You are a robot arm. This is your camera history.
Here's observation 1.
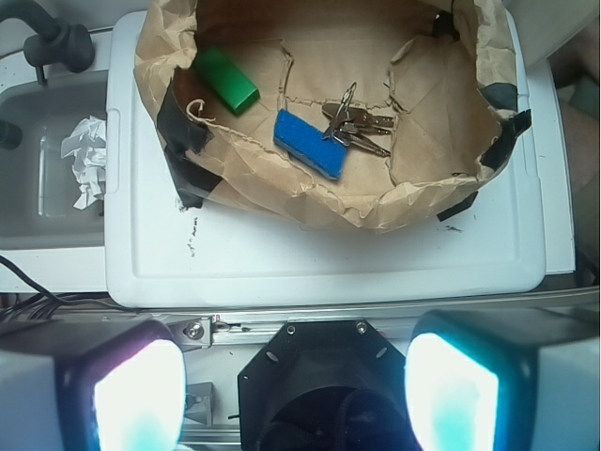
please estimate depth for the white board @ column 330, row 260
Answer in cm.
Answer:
28.1 cm
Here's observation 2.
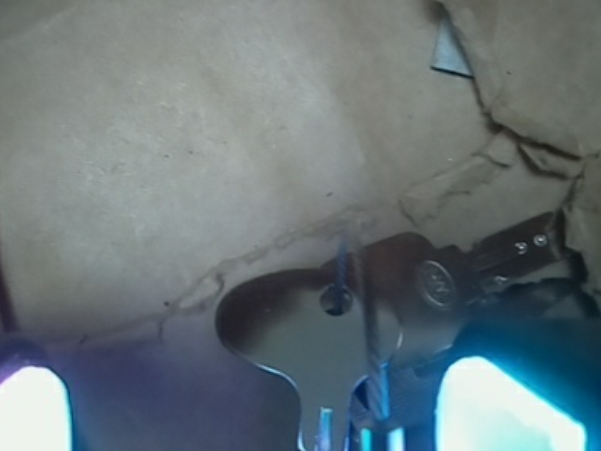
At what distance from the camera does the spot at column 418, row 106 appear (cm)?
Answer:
10.0 cm
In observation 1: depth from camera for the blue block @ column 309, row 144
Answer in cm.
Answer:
26.6 cm
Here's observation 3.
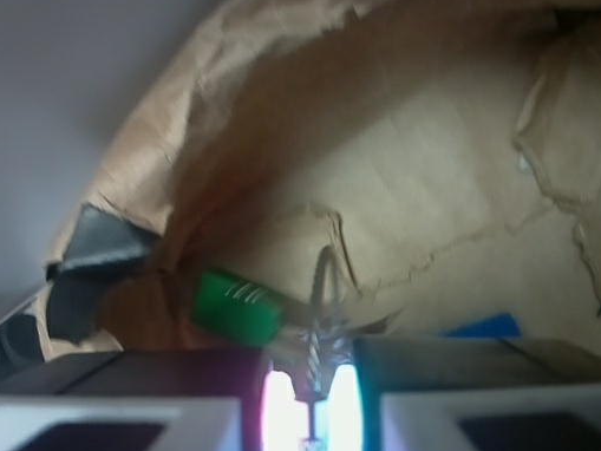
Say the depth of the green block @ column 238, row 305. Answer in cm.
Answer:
19.7 cm
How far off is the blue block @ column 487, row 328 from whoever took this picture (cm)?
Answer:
18.2 cm
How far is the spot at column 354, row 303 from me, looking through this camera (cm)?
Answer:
19.9 cm
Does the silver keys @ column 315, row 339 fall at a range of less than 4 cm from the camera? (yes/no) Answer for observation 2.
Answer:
No
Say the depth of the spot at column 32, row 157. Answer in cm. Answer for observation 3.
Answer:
24.7 cm
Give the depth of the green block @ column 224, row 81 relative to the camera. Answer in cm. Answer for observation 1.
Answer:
27.7 cm
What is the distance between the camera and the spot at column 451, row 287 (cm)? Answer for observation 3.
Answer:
19.0 cm
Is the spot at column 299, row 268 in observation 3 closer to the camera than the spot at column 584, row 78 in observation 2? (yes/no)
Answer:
No
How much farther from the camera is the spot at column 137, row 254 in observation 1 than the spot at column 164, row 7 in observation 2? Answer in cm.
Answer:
19.4 cm
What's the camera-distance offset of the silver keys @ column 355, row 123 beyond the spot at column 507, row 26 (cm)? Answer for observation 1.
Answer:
10.2 cm
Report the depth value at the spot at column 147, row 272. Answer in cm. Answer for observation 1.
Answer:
28.5 cm
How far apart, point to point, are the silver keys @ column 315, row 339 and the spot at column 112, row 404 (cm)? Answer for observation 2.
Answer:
4.1 cm
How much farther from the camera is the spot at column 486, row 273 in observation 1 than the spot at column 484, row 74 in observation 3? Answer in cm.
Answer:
8.8 cm
